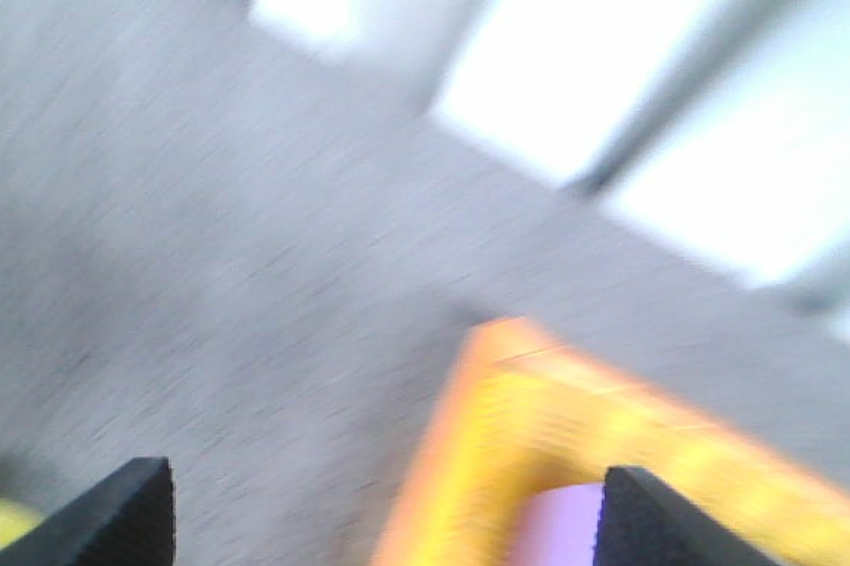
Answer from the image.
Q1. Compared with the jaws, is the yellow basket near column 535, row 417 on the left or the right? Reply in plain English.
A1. Right.

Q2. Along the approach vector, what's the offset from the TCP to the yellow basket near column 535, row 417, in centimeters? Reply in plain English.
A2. Roughly 21.7 cm ahead of the tips.

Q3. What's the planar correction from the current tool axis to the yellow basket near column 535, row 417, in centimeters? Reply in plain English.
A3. Go 6.6 cm right and 8.8 cm down.

